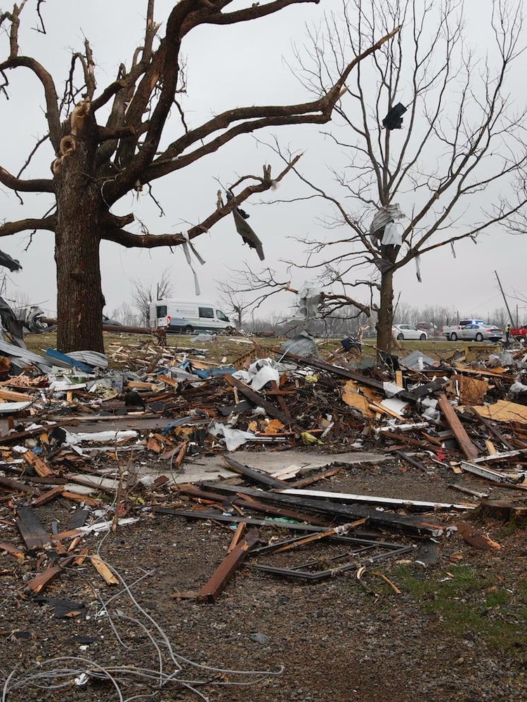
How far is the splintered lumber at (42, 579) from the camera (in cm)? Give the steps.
Edges: (31, 592), (60, 563)
True size ≈ 25.6 cm
Apparent size = √((60 - 31)² + (592 - 563)²) = 41 px
Focal length ≈ 600 px
Depth = focal length · true size / apparent size = 600 · 25.6 / 41 = 374.6 cm
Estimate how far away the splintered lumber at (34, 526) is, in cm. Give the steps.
Edges: (23, 506), (41, 550)
True size ≈ 36.5 cm
Apparent size = √((41 - 23)² + (550 - 506)²) = 48 px
Depth = focal length · true size / apparent size = 600 · 36.5 / 48 = 456.2 cm
